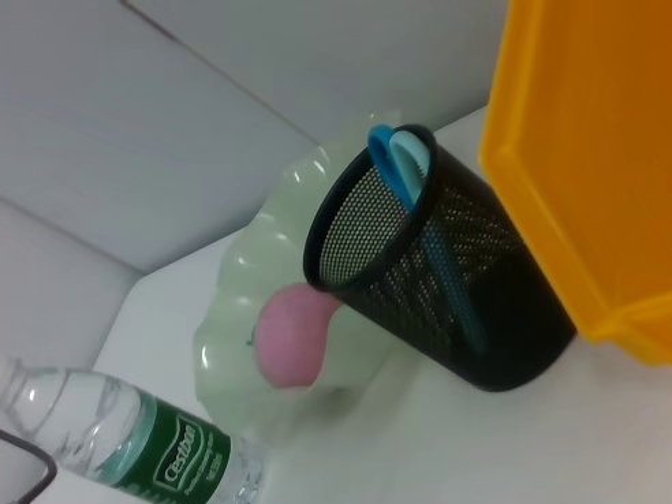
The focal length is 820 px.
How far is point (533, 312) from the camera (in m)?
0.362
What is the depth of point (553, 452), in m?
0.344
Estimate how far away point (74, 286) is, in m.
0.930
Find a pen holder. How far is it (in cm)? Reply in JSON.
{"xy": [444, 272], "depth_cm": 33.7}
